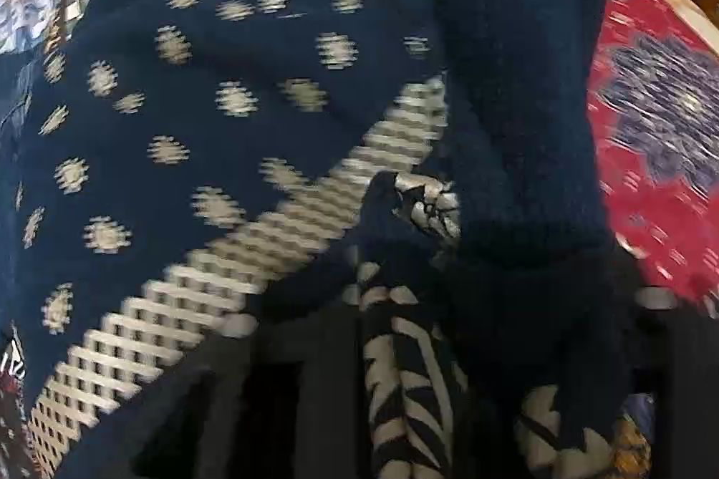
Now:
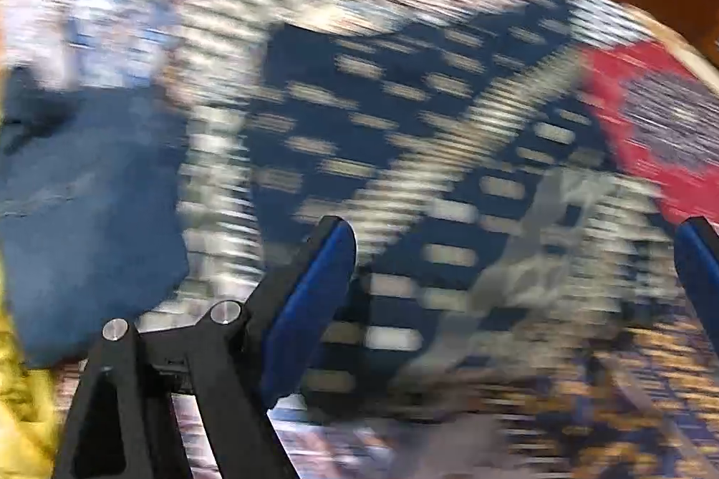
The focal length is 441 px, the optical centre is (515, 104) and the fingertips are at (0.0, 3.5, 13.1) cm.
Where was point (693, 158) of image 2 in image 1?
[701, 170]
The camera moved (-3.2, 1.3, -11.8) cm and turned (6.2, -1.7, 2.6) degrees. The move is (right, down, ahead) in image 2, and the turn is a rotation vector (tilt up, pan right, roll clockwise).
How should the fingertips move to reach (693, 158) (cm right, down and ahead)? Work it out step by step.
Match in image 1: (701, 170)
Lens distortion: small
Corrected for the turn = (701, 170) rotated by (-6.2, 1.7, -2.6) degrees = (725, 212)
Parallax in y = 212 - 158 = 54 px
Pixels from centre = 212 - 104 = 108 px
Depth = (focal length * move down - pixels from centre * move ahead) / parallax = (441 * 1.3 - 108 * (-11.8)) / 54 = (573.3 - (-1274.4)) / 54 = 1847.7 / 54 = 34.2 cm
Right of the camera ≈ 14.7 cm
Down from the camera ≈ 4.5 cm
Offset = (right, down, depth) - fingertips = (14.7, 4.5, 34.2) - (0.0, 3.5, 13.1) = (14.7, 1.0, 21.1) cm
If I closed now, would that point be between the fingertips? no
